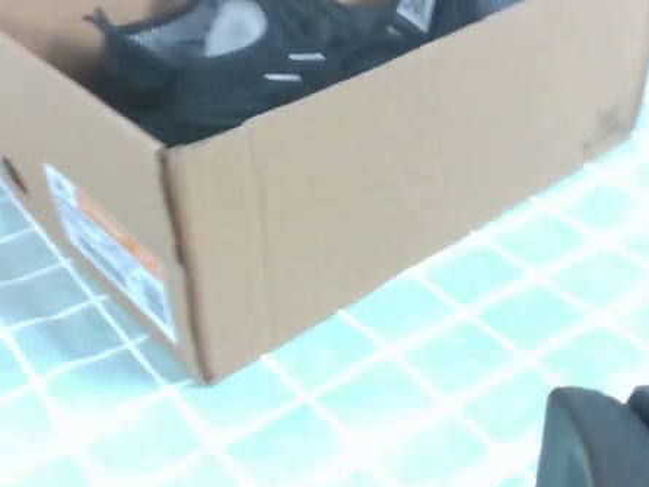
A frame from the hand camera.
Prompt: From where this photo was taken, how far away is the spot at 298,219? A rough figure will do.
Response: 0.37 m

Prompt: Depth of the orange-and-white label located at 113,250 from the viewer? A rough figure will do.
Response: 0.40 m

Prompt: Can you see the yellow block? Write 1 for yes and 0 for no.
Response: 0

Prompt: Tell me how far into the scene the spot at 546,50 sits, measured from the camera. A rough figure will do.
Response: 0.44 m

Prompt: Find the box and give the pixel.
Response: 397,184

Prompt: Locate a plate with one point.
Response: Plate not visible

